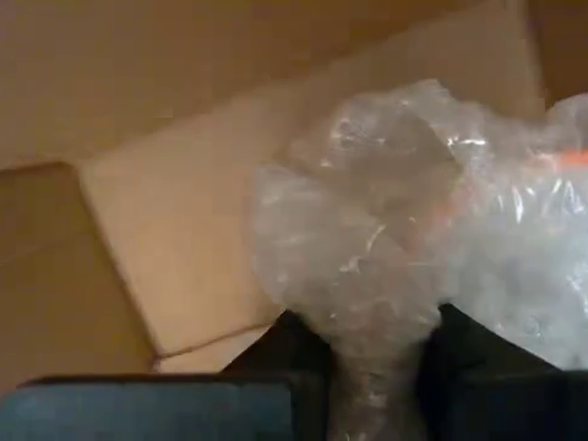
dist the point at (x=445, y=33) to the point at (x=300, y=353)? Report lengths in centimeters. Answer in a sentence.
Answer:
The Euclidean distance from the point at (x=445, y=33) to the point at (x=300, y=353) measures 20.1 centimeters.
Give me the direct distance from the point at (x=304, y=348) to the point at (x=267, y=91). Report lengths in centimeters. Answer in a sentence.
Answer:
From the point at (x=304, y=348) to the point at (x=267, y=91) it is 18.3 centimeters.
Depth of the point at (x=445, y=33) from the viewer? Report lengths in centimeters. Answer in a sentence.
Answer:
The picture puts the point at (x=445, y=33) at a depth of 20.2 centimeters.
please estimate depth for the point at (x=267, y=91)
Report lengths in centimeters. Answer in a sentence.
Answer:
The point at (x=267, y=91) is at a depth of 22.0 centimeters.
